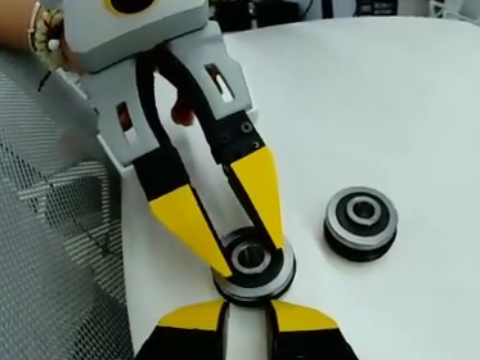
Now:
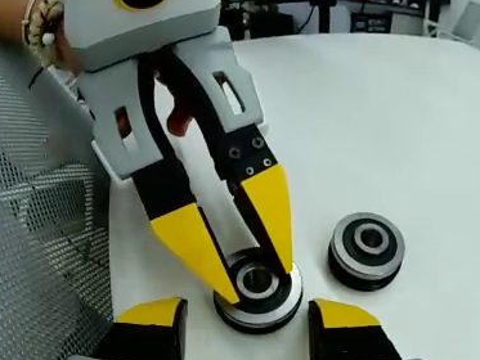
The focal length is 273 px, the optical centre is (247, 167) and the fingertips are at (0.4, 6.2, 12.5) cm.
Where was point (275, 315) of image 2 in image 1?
[268, 289]
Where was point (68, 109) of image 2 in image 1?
[79, 108]
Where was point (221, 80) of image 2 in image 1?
[214, 71]
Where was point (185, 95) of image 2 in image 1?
[184, 87]
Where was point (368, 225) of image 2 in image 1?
[361, 198]
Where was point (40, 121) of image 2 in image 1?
[52, 121]
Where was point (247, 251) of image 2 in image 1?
[243, 230]
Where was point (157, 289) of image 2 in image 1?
[161, 267]
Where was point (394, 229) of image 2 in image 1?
[387, 201]
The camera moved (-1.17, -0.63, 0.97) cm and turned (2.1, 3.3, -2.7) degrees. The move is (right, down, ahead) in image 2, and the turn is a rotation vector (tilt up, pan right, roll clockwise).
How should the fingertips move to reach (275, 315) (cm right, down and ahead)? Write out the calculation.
Same point in image 1: (268, 289)
Lens distortion: large, but it has little effect on this depth
Corrected for the turn = (268, 289) rotated by (-2.1, -3.3, 2.7) degrees = (246, 301)
Parallax in x = 246 − 275 = -29 px
Pixels from centre = 246 − 247 = -1 px
Depth = (focal length × move right − pixels from centre × move ahead) ÷ parallax = (273 × (-1.17) − (-1) × 0.97) ÷ (-29) = (-319.41 − (-0.97)) ÷ (-29) = -318.44 ÷ (-29) = 11.0 cm
Right of the camera ≈ 1.2 cm
Down from the camera ≈ 6.7 cm
Offset = (right, down, depth) − fingertips = (1.2, 6.7, 11.0) − (0.4, 6.2, 12.5) = (0.8, 0.5, -1.5) cm
Would closing now pinch that exact spot? yes
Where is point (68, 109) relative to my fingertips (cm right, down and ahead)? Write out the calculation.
Same point in image 1: (79, 108)
Lens distortion: too large to triangulate
Depth ≈ 21.4 cm
Right of the camera ≈ -17.0 cm
Down from the camera ≈ -5.4 cm
Offset = (right, down, depth) − fingertips = (-17.0, -5.4, 21.4) − (0.4, 6.2, 12.5) = (-17.4, -11.6, 8.9) cm
Would closing now pinch that exact spot? no
